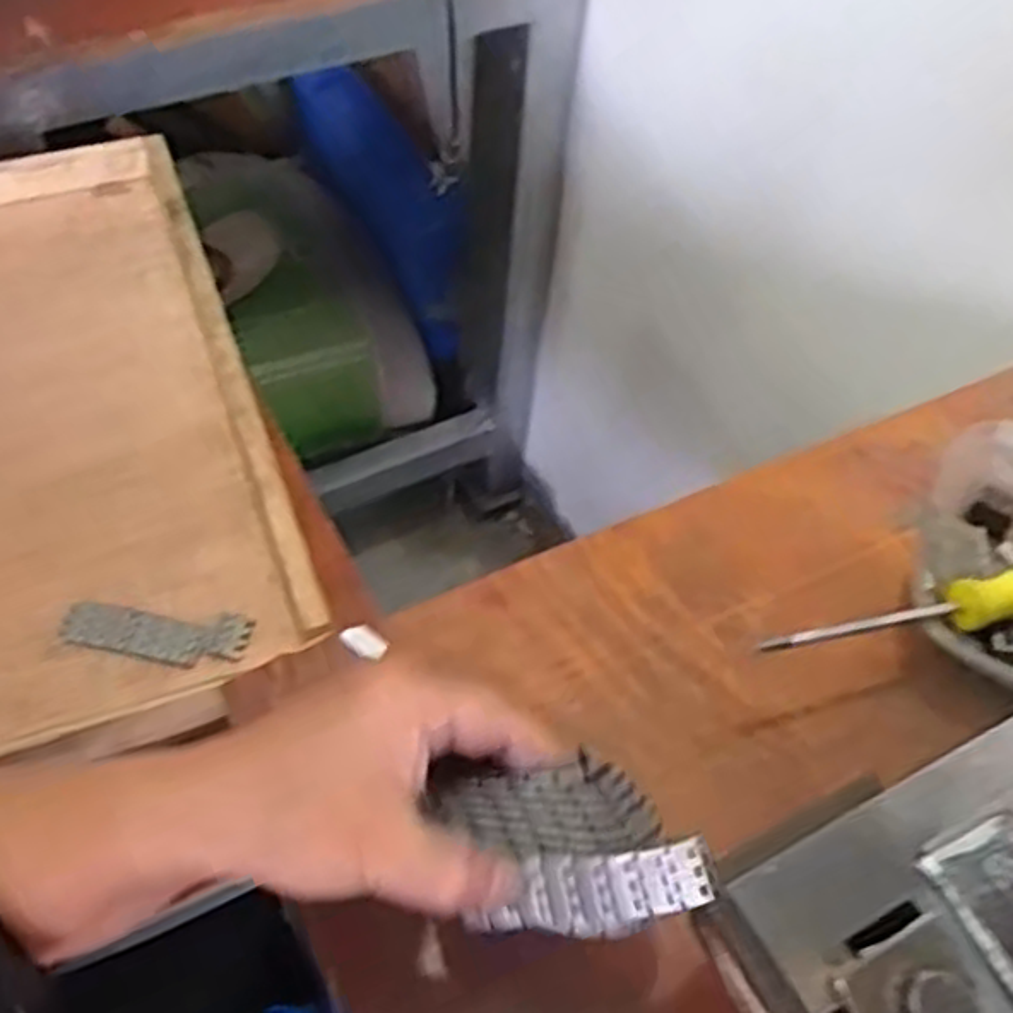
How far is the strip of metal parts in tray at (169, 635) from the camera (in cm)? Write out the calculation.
Edge pixels: (59, 629), (249, 645)
Real size ≈ 8.7 cm
Size in pixels = sqrt((249 - 59)^2 + (645 - 629)^2) = 191 px
Focal length ≈ 1080 px
Distance from the camera = focal length * real size / size in pixels = 1080 * 8.7 / 191 = 49.2 cm
